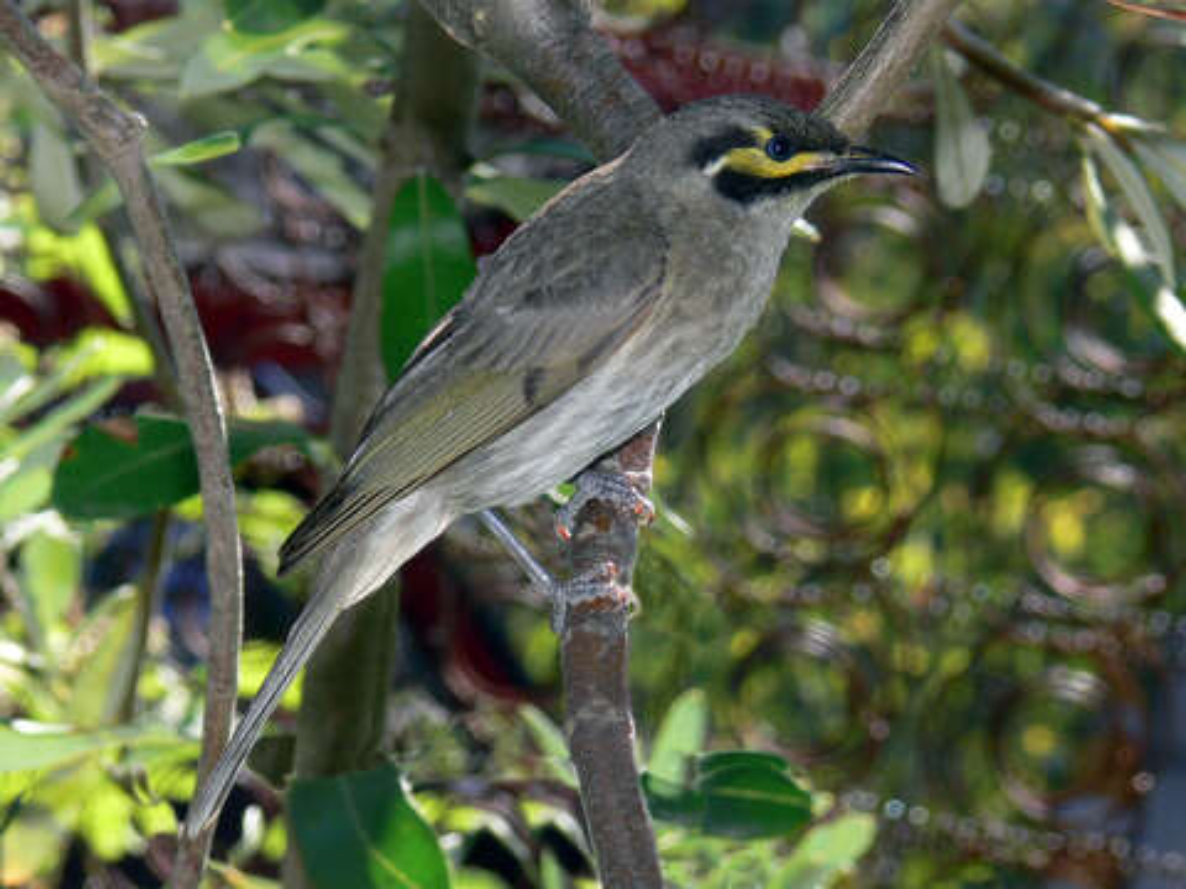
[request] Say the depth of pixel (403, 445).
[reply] The distance from the camera to pixel (403, 445) is 15 inches.
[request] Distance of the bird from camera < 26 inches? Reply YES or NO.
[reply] YES
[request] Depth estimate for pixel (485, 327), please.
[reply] Pixel (485, 327) appears at a camera distance of 16 inches.
